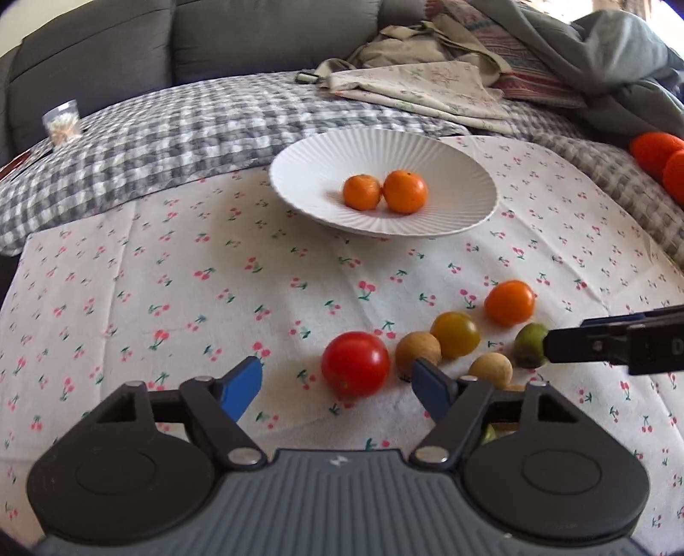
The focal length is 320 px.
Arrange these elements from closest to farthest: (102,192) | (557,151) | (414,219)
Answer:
(414,219)
(102,192)
(557,151)

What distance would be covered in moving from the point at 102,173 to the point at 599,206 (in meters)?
0.641

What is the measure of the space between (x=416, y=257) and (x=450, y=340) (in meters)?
0.092

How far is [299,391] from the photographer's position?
6.83 inches

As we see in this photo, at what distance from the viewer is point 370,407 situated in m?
0.166

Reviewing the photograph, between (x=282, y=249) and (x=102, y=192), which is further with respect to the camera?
(x=102, y=192)

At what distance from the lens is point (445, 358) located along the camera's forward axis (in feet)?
0.613

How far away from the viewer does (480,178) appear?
0.921ft

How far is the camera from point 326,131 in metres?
0.368

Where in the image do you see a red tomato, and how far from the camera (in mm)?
(356, 364), 158 mm

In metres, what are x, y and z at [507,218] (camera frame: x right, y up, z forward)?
(0.179, 0.072, 0.298)

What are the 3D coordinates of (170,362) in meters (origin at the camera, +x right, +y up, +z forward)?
(-0.109, -0.049, 0.184)

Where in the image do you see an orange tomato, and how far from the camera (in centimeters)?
[510,303], 19.5 centimeters

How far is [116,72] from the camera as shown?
0.536 m

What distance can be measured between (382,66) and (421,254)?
1.826 feet

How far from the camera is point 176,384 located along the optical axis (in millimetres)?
173

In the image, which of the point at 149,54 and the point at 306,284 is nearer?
the point at 306,284

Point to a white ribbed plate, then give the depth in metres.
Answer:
[470,180], 0.288 metres

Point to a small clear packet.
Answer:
[62, 120]

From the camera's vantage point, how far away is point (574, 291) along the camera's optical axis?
224 mm

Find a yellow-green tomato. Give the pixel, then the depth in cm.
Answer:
(454, 328), 18.0 cm

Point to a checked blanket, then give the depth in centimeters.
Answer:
[193, 124], 33.9 centimeters

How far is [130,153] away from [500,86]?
69.3 centimetres
